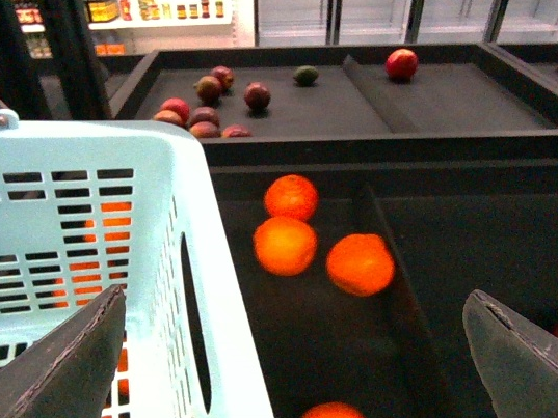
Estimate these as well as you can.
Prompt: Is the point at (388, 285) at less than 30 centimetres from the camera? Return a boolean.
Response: False

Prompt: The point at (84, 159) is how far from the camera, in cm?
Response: 27.1 centimetres

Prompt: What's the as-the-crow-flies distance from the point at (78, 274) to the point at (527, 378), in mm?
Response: 318 millimetres

